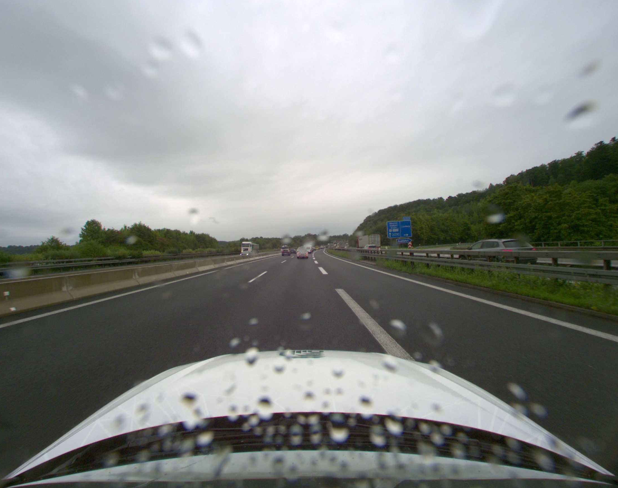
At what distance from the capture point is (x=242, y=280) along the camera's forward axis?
527 inches

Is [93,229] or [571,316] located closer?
[571,316]

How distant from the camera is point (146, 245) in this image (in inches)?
3056

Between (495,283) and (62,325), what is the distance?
12154mm

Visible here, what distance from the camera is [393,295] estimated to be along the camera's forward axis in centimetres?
858

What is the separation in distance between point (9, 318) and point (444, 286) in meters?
13.0

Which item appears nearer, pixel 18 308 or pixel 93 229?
pixel 18 308

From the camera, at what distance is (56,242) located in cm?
5955

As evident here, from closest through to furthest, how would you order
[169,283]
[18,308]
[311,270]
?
[18,308] < [169,283] < [311,270]

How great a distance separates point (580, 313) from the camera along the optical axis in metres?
6.36

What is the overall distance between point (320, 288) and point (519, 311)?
5.93m

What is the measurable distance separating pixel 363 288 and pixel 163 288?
26.9 ft

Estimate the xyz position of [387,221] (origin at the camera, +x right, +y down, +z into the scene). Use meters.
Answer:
(19.40, -5.56, 68.83)

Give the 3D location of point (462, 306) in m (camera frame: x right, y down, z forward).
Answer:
(3.84, 1.56, 6.95)

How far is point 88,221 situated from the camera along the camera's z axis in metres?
69.6

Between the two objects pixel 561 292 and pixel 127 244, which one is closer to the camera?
pixel 561 292

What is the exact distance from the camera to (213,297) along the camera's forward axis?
8.70 metres

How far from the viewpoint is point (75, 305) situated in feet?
25.4

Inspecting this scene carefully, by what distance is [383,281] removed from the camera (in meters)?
12.4

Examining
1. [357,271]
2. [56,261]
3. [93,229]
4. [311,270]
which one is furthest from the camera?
[93,229]

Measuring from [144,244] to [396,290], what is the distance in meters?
84.6

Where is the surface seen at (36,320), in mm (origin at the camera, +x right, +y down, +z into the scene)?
(-6234, 1737, 5910)

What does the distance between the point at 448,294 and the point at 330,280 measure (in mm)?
5532
